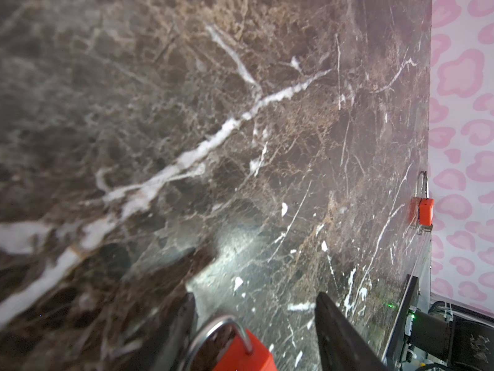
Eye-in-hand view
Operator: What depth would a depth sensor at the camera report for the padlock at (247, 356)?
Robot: about 0.100 m
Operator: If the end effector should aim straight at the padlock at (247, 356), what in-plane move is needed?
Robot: left: 0.003 m, down: 0.026 m
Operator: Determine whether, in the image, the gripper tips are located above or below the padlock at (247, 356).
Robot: above
